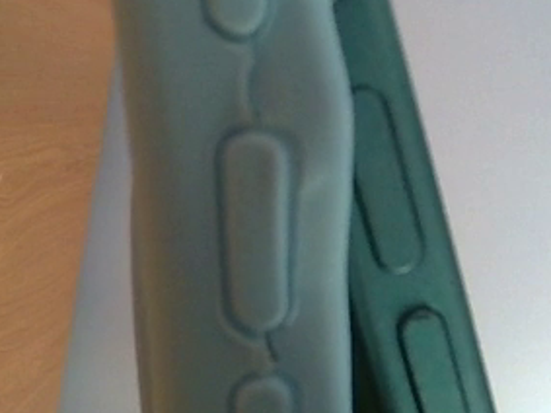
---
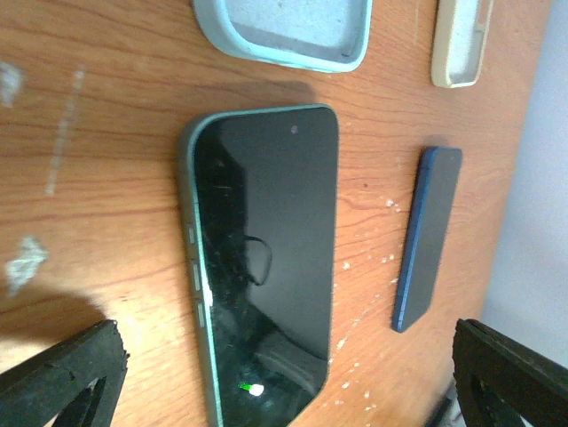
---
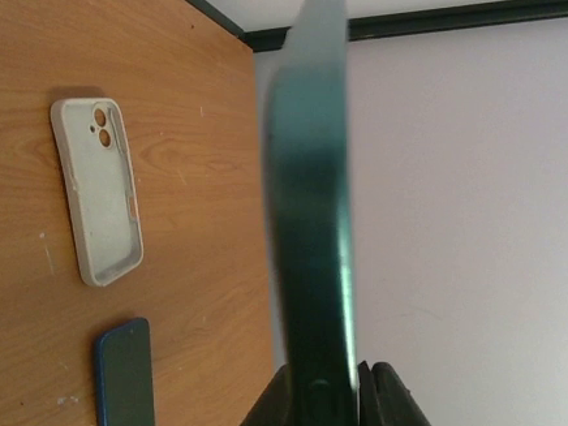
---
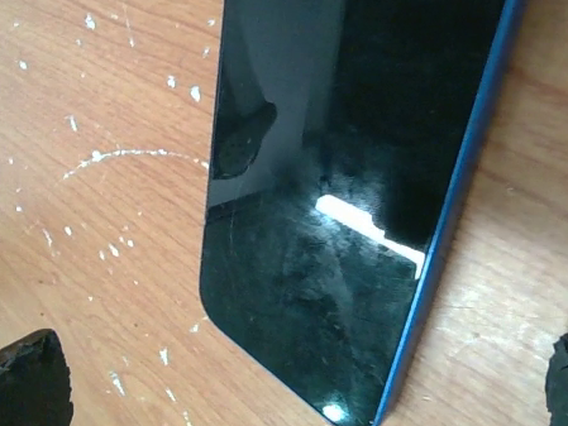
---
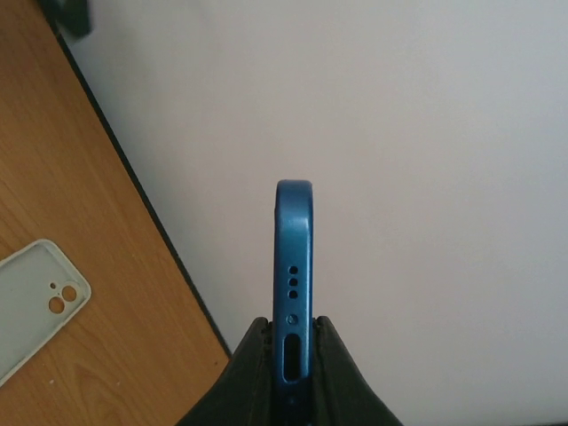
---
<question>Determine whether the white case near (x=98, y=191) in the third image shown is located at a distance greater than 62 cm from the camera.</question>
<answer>nope</answer>
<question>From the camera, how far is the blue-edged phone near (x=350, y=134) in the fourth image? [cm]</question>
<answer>It's about 10.6 cm away.</answer>
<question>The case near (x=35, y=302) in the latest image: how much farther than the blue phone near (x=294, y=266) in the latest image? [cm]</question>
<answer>The gap is 23.1 cm.</answer>
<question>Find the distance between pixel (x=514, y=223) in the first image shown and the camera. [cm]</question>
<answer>Around 79.2 cm.</answer>
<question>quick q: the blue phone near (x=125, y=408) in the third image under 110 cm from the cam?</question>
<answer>yep</answer>
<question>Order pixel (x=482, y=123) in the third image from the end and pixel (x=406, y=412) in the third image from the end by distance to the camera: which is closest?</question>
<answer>It's pixel (x=406, y=412) in the third image from the end.</answer>
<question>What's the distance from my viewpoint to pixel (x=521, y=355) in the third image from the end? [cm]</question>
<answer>It's about 79.4 cm away.</answer>
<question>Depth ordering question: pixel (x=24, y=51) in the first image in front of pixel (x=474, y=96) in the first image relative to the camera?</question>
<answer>yep</answer>
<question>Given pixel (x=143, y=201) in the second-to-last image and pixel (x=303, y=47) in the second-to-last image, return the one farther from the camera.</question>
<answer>Pixel (x=143, y=201) in the second-to-last image is further away.</answer>
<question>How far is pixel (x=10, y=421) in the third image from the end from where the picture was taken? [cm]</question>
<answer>34.8 cm.</answer>
